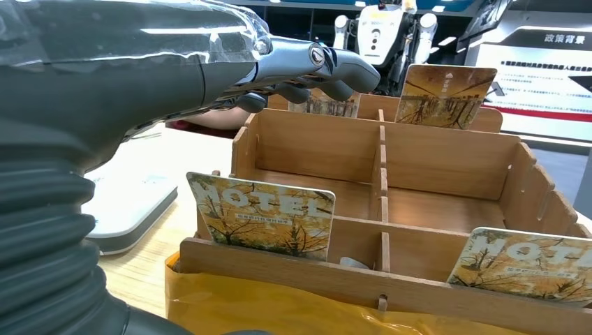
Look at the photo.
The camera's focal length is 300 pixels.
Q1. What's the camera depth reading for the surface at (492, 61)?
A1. 2.85 metres

